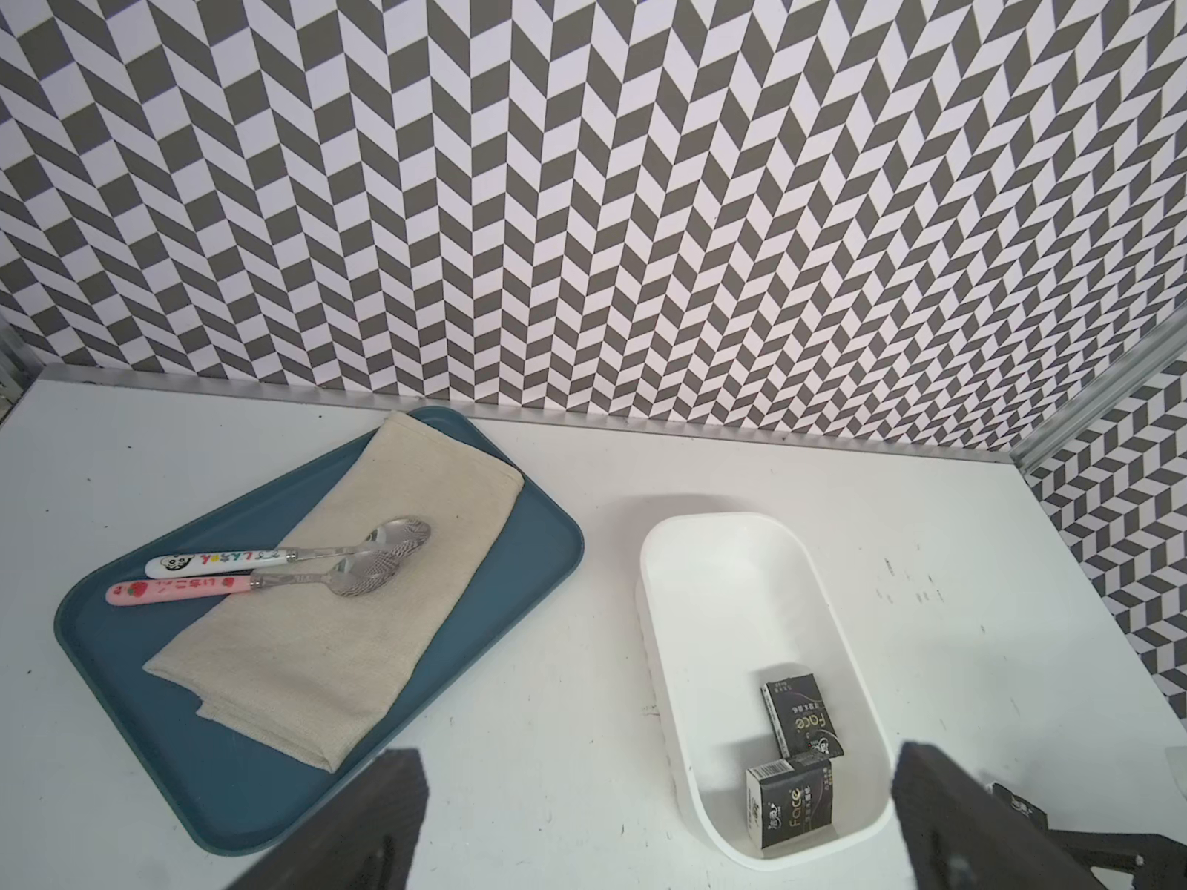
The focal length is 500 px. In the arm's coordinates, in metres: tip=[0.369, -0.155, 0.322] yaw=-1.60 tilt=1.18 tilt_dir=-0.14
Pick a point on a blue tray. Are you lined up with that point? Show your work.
Blue tray: at (239, 792)
Spot straight below the gripper: (489, 858)
Gap right in the picture ≈ -0.162 m
Gap up in the picture ≈ 0.029 m
Picture right, in the arm's axes = (cos(yaw), sin(yaw)) = (cos(-1.60), sin(-1.60)) = (-0.029, -1.000)
Picture up, in the arm's axes = (-sin(yaw), cos(yaw)) = (1.000, -0.029)
Move = gap right * picture right + gap up * picture up = -0.162 * (-0.029, -1.000) + 0.029 * (1.000, -0.029) = (0.034, 0.161) m
Target = tip + move = (0.369, -0.155) + (0.034, 0.161) = (0.403, 0.006) m
Distance to move = sqrt(0.034^2 + 0.161^2) = 0.165 m
Lined up (within 0.02 m)? 0.165 >= 0.02, so no
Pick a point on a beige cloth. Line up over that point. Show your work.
Beige cloth: at (298, 659)
Spot straight below the gripper: (489, 858)
Gap right in the picture ≈ -0.152 m
Gap up in the picture ≈ 0.105 m
Picture right, in the arm's axes = (cos(yaw), sin(yaw)) = (cos(-1.60), sin(-1.60)) = (-0.029, -1.000)
Picture up, in the arm's axes = (-sin(yaw), cos(yaw)) = (1.000, -0.029)
Move = gap right * picture right + gap up * picture up = -0.152 * (-0.029, -1.000) + 0.105 * (1.000, -0.029) = (0.109, 0.149) m
Target = tip + move = (0.369, -0.155) + (0.109, 0.149) = (0.478, -0.006) m
Distance to move = sqrt(0.109^2 + 0.149^2) = 0.185 m
Lined up before moving (within 0.02 m)? 0.185 >= 0.02, so no
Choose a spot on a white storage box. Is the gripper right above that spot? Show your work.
White storage box: at (734, 607)
Spot straight below the gripper: (489, 858)
Gap right in the picture ≈ 0.202 m
Gap up in the picture ≈ 0.185 m
Picture right, in the arm's axes = (cos(yaw), sin(yaw)) = (cos(-1.60), sin(-1.60)) = (-0.029, -1.000)
Picture up, in the arm's axes = (-sin(yaw), cos(yaw)) = (1.000, -0.029)
Move = gap right * picture right + gap up * picture up = 0.202 * (-0.029, -1.000) + 0.185 * (1.000, -0.029) = (0.179, -0.207) m
Target = tip + move = (0.369, -0.155) + (0.179, -0.207) = (0.548, -0.362) m
Distance to move = sqrt(0.179^2 + (-0.207)^2) = 0.274 m
Lined up (within 0.02 m)? 0.274 >= 0.02, so no
